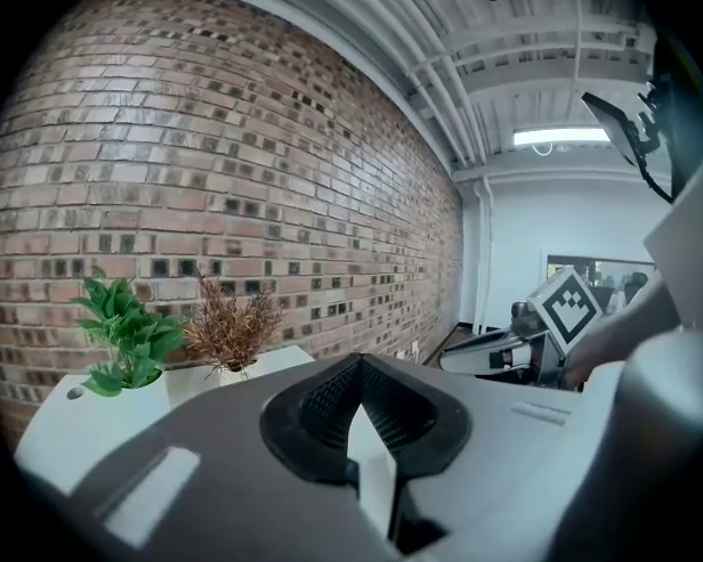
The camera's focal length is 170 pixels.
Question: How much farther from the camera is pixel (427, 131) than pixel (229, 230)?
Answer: 93.1 cm

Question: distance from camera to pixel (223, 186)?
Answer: 39.1 cm

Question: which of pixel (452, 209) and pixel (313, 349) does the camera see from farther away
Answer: pixel (452, 209)

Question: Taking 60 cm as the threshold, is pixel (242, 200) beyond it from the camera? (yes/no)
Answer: no

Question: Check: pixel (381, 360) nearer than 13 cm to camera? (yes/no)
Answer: yes

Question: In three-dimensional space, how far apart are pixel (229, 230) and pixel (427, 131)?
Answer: 205.0 cm

